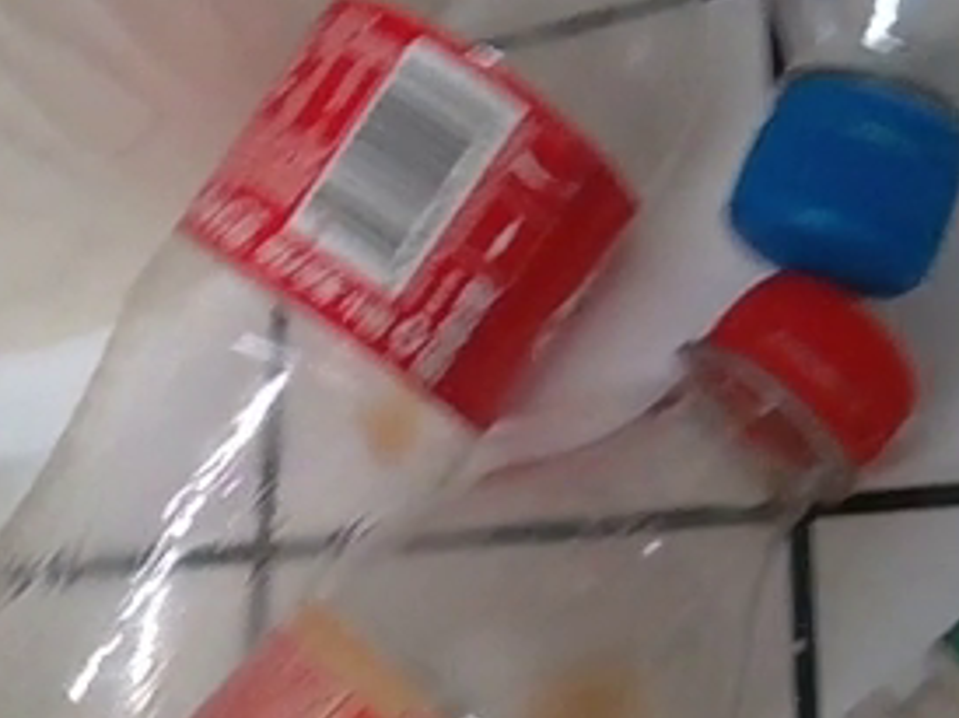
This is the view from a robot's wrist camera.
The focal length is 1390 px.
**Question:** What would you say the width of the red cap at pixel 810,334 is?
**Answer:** 0.7 inches

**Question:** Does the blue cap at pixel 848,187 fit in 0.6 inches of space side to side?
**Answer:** No

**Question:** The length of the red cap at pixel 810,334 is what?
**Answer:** 1.1 inches

